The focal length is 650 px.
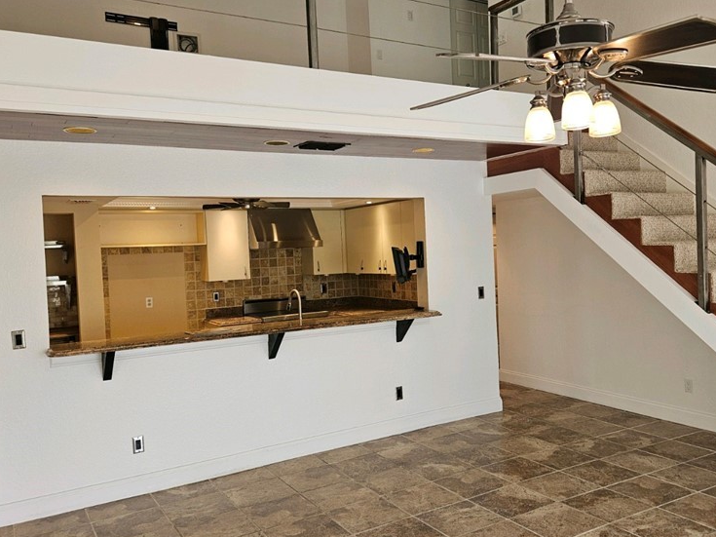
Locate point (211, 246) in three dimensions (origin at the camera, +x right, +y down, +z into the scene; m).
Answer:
(-1.61, -0.25, 7.30)

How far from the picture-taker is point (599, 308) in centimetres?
609

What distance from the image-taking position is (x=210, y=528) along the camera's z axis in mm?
3936

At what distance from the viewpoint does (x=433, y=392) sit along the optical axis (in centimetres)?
583

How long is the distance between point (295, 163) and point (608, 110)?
3055mm

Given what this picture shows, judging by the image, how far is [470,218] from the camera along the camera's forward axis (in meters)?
6.04

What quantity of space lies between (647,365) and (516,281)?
1.84 m

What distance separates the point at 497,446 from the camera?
507 cm

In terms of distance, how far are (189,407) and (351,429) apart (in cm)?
136

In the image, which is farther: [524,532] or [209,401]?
[209,401]

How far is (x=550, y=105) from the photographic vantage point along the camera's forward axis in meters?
5.28

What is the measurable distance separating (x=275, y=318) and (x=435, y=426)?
2612 mm

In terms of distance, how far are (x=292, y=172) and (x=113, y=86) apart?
1797mm

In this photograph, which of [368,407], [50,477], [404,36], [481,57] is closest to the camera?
[481,57]

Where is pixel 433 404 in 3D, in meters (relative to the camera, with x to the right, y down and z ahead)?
(0.69, 1.24, 5.83)

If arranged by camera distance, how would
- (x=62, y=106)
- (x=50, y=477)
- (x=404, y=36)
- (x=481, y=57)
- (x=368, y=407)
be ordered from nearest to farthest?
(x=481, y=57)
(x=62, y=106)
(x=50, y=477)
(x=368, y=407)
(x=404, y=36)

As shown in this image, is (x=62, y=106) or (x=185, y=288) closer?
(x=62, y=106)

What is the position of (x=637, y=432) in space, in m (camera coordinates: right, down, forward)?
(2.32, 1.36, 5.21)

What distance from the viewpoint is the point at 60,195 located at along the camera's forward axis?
439 centimetres

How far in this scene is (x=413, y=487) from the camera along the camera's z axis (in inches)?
171

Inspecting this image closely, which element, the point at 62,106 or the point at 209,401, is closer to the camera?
the point at 62,106

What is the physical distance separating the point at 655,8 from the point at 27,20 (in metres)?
5.45

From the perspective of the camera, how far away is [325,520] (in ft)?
12.8
